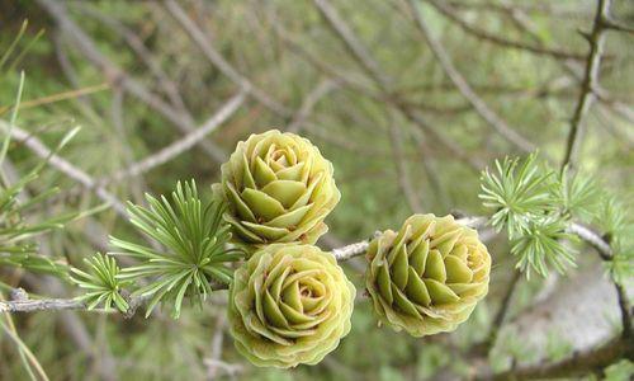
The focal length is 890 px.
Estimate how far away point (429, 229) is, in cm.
17.1
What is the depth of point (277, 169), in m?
0.172
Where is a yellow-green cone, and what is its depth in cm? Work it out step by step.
Location: (289, 305)
Endpoints: (237, 349), (336, 264)
Size in the image = √((336 − 237)² + (349 − 264)²) = 130 px
Actual size ≈ 2.4 cm
Distance from the camera = focal length × actual size / size in the image = 890 × 2.4 / 130 = 16.4 cm
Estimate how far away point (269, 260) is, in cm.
16.5
